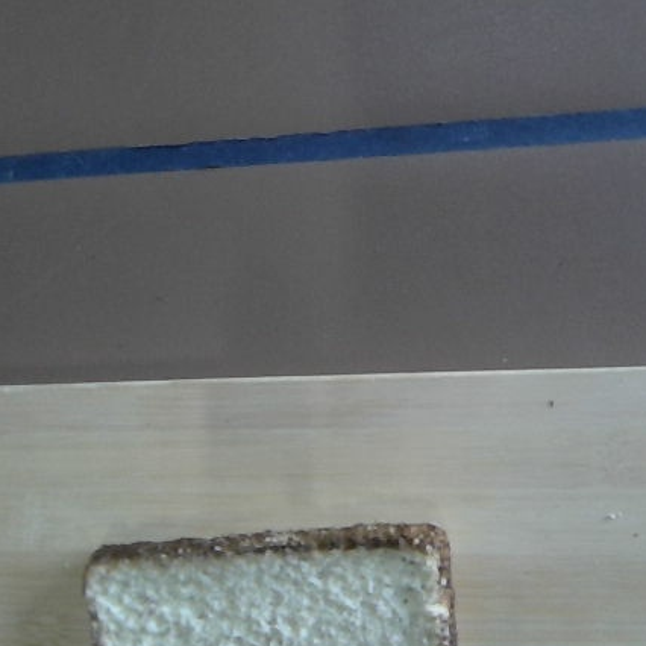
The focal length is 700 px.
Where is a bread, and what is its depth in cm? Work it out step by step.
Pixel: (319, 607)
Endpoints: (88, 606), (452, 606)
Apparent span = 452 - 88 = 364 px
True span ≈ 11.1 cm
Distance from the camera = focal length * true span / apparent span = 700 * 11.1 / 364 = 21.3 cm
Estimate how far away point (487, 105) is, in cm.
23.6
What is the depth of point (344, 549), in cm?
21.0
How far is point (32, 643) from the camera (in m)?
0.225
